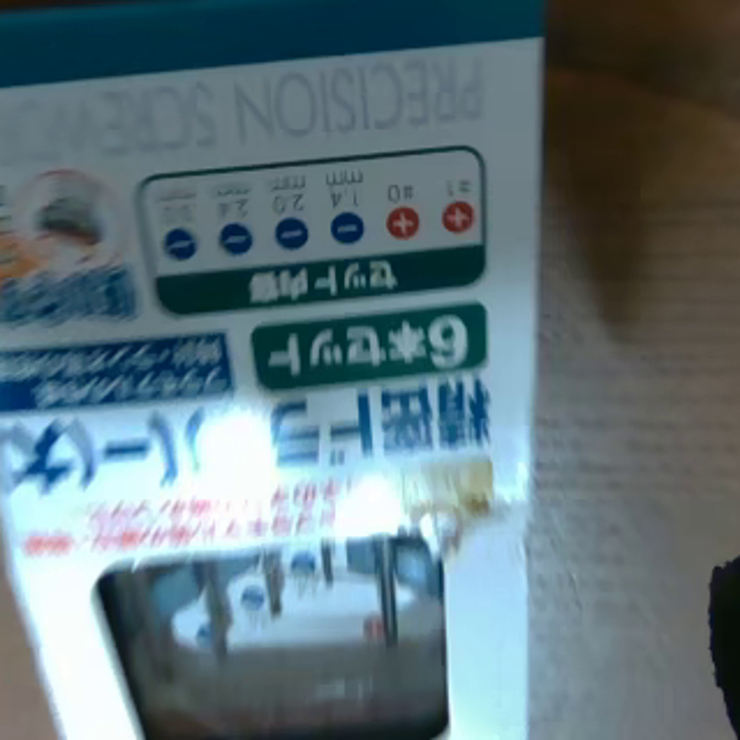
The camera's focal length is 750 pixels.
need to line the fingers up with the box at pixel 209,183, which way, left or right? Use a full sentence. Relative to the end effector, the box at pixel 209,183 falls on the left.
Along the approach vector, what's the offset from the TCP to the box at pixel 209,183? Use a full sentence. In the gripper's forward direction, the gap from the tips to the box at pixel 209,183 measures 0.011 m.
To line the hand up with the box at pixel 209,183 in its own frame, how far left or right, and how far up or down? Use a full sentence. The gripper should go 0.015 m to the left and 0.050 m up.
